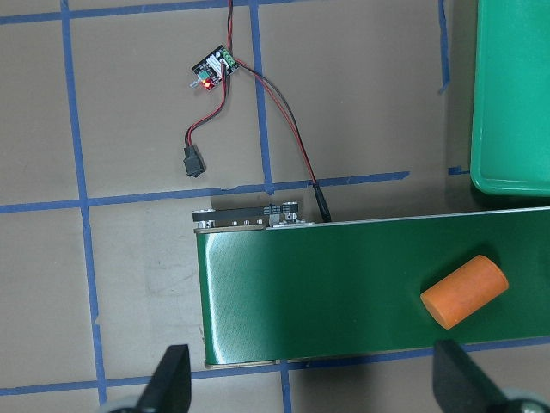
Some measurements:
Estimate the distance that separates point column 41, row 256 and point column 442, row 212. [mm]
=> 530
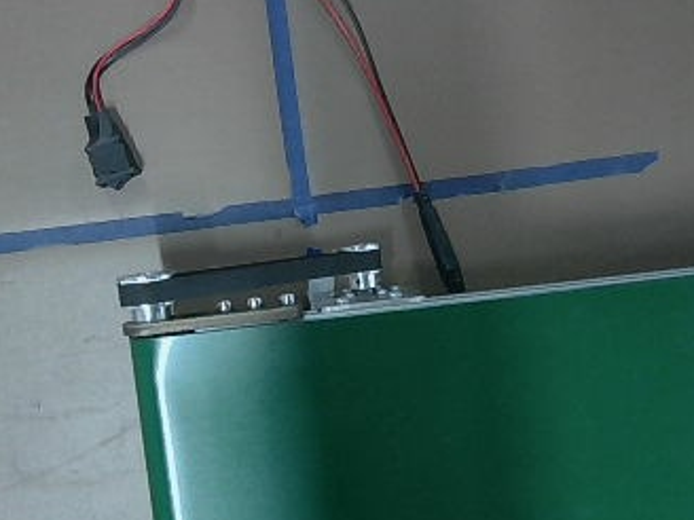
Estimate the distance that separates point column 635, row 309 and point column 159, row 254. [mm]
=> 237
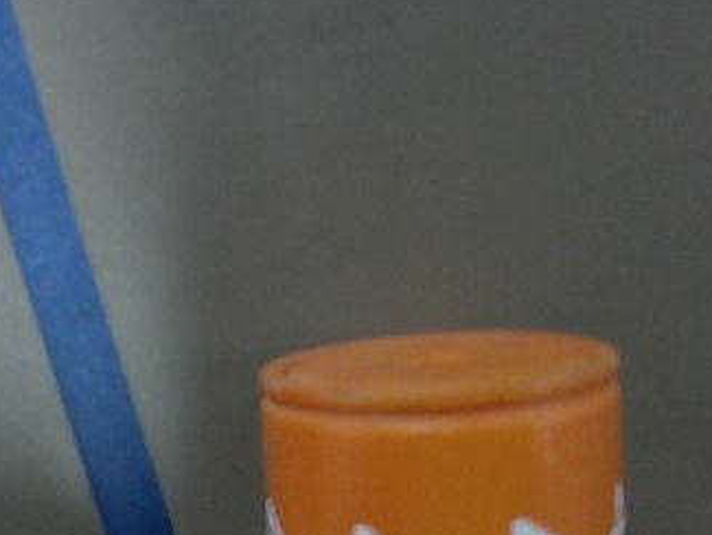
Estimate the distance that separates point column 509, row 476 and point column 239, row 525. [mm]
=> 59
